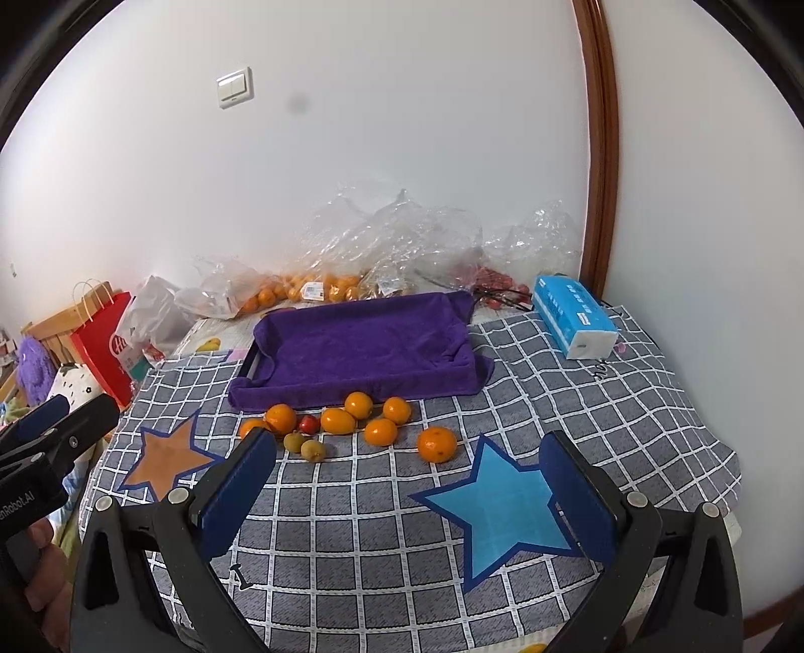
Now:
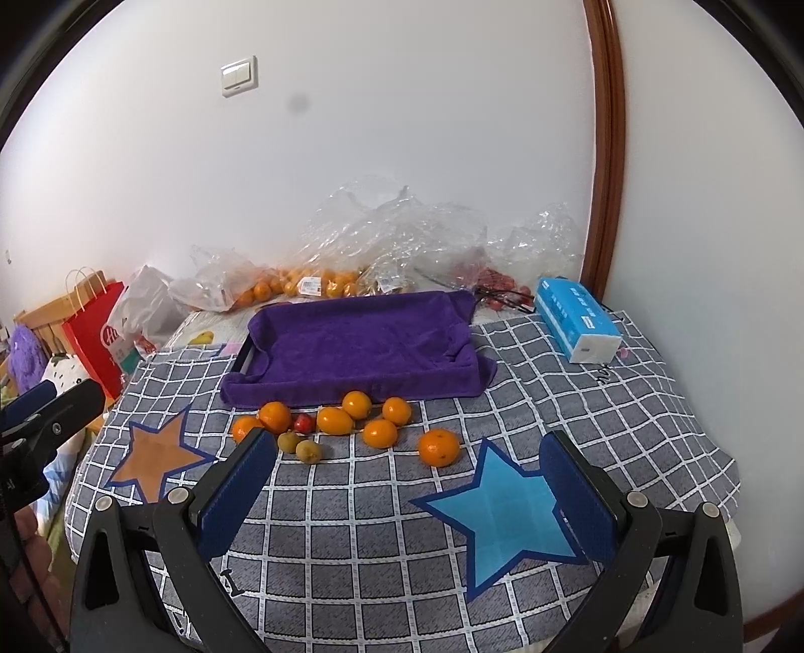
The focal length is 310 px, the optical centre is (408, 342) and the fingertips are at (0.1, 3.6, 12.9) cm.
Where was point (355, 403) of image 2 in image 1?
[356, 403]
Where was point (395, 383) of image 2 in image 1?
[395, 383]
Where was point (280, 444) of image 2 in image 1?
[286, 445]
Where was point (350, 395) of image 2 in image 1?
[352, 396]
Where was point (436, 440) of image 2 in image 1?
[433, 437]
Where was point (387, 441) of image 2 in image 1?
[388, 439]
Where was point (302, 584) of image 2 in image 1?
[307, 577]
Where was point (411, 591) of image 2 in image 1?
[410, 582]
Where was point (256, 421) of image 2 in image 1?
[262, 423]
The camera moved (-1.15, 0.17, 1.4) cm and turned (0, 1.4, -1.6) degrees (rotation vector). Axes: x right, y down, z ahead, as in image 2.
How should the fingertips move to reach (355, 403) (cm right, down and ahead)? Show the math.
Match in image 1: (356, 403)
Lens distortion: small
With the camera's turn undone = (356, 403) rotated by (0, -1.4, 1.6) degrees = (346, 402)
Parallax in x = 346 - 355 = -9 px, too small to triangulate
Estimated depth ≈ 34.4 cm
Right of the camera ≈ -6.0 cm
Down from the camera ≈ 6.9 cm
Offset = (right, down, depth) - fingertips = (-6.0, 6.9, 34.4) - (0.1, 3.6, 12.9) = (-6.1, 3.3, 21.5) cm
Would closing now pinch that exact spot? no
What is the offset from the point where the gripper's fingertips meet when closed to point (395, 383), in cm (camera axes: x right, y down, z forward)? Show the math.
Match in image 1: (395, 383)
Lens distortion: too large to triangulate
Estimated depth ≈ 36.4 cm
Right of the camera = (x - centre x) × depth / focal length = (395 - 408) × 36.4 / 310 = -1.5 cm
Down from the camera = (y - centre y) × depth / focal length = (383 - 342) × 36.4 / 310 = 4.8 cm
Offset = (right, down, depth) - fingertips = (-1.5, 4.8, 36.4) - (0.1, 3.6, 12.9) = (-1.6, 1.2, 23.5) cm
Would closing now pinch that exact spot? no
